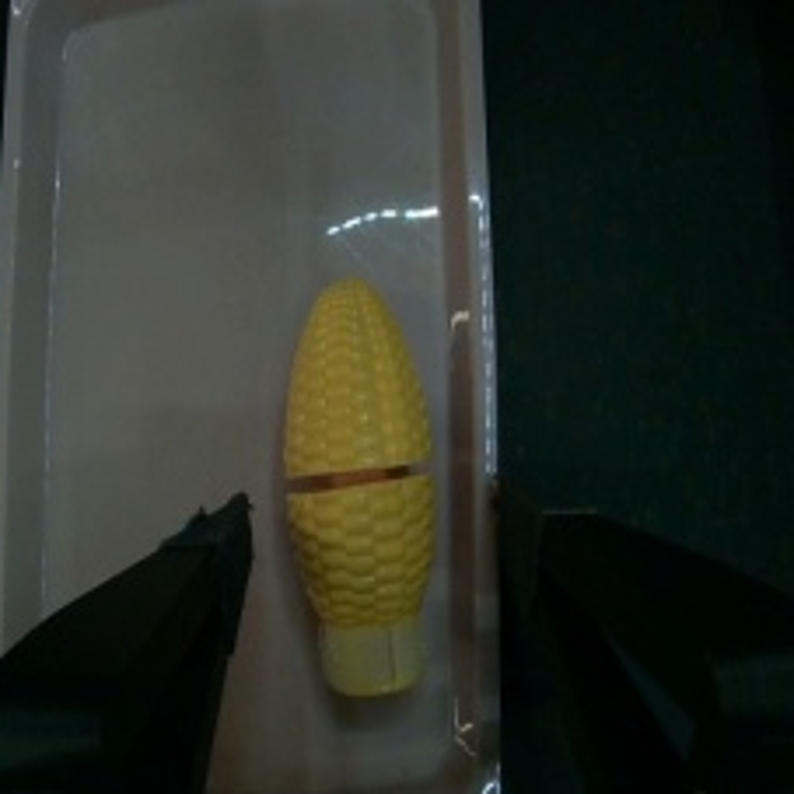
Can the hand, opened 0.7 in, get around the corn? (yes/no)
No.

what depth is the corn at
No need to be exact.
5 in.

